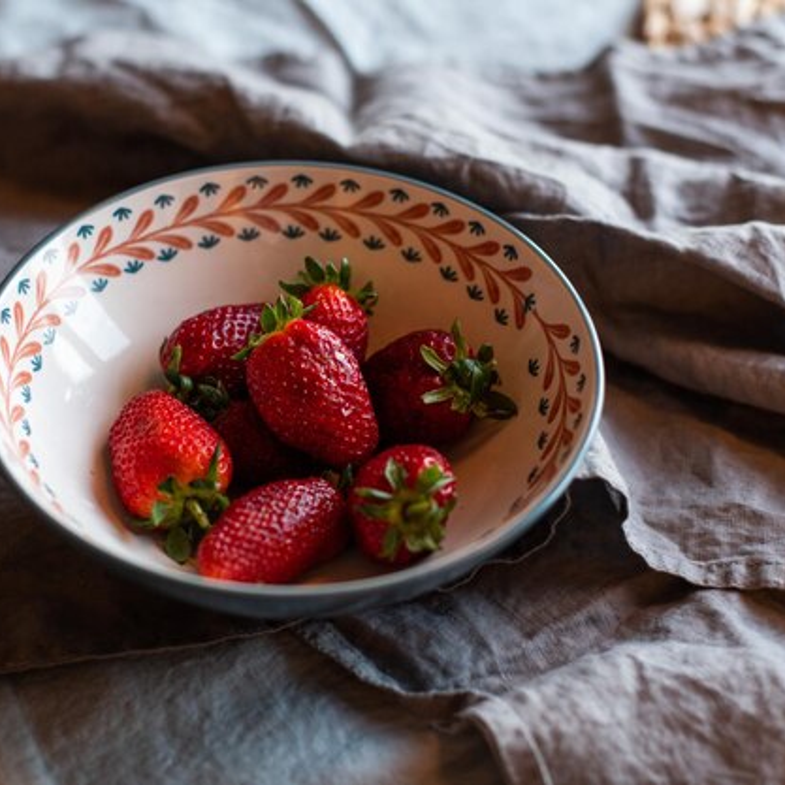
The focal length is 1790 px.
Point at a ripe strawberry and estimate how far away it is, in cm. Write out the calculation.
Position in the image: (168, 469)
Edges: (142, 394), (192, 550)
Apparent size = √((192 - 142)² + (550 - 394)²) = 164 px
True size ≈ 4.3 cm
Depth = focal length · true size / apparent size = 1790 · 4.3 / 164 = 46.9 cm
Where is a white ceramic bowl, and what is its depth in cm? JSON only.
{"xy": [238, 258], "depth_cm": 54.2}
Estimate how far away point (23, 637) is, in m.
0.463
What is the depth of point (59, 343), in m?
0.509
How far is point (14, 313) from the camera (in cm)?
49.6
